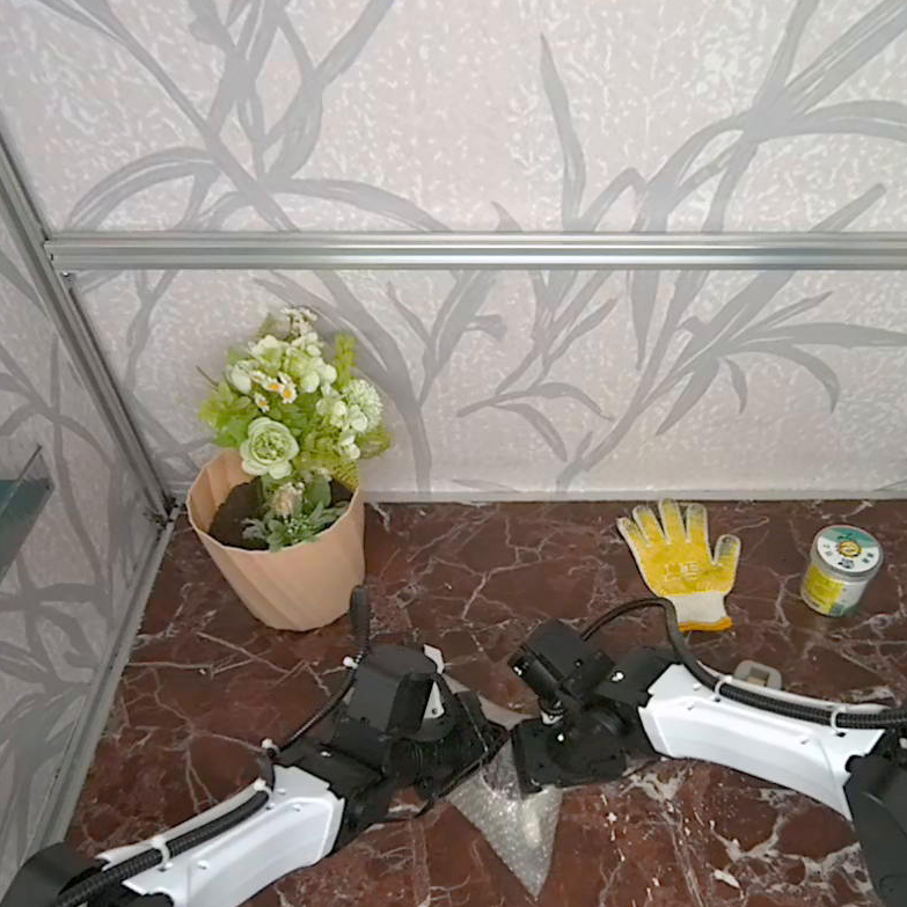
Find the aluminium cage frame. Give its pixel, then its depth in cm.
(71, 257), 94.9 cm
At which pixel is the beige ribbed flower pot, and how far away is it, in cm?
(309, 587), 98.3 cm
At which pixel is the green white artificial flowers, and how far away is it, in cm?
(291, 400), 91.7 cm
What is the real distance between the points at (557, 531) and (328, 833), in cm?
66.3
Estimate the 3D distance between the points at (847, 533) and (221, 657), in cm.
79.7
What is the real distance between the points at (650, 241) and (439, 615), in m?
0.519
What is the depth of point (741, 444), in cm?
121.1
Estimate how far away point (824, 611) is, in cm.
109.5
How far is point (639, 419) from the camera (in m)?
1.176
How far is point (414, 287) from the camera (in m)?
1.015
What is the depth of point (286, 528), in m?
0.946
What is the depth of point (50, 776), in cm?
101.0
